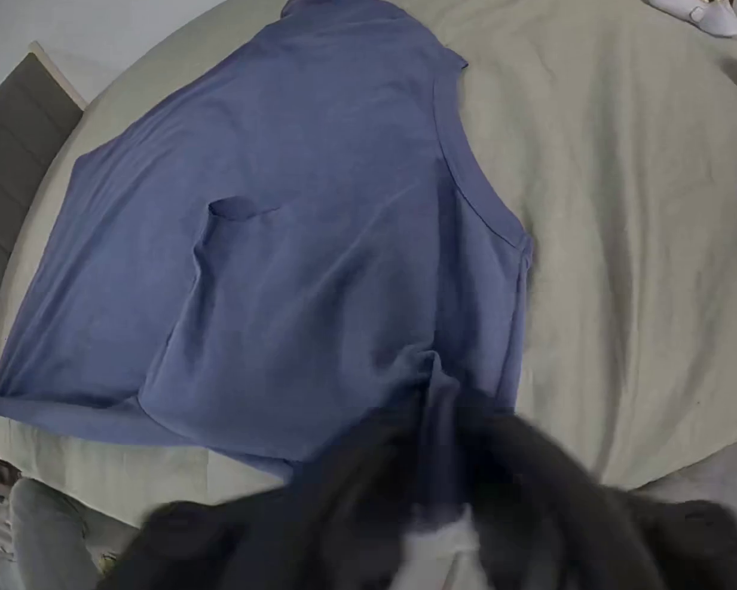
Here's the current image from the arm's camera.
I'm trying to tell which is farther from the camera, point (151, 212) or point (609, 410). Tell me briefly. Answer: Point (151, 212) is more distant.
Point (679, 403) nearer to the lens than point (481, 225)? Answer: Yes.
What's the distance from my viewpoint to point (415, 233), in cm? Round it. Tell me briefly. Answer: Its depth is about 19 cm.
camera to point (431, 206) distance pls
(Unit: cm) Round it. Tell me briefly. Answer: The depth is 20 cm.
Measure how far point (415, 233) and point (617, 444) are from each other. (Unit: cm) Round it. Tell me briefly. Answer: About 16 cm, straight-line.
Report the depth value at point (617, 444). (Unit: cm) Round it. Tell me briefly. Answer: Somewhere near 12 cm.
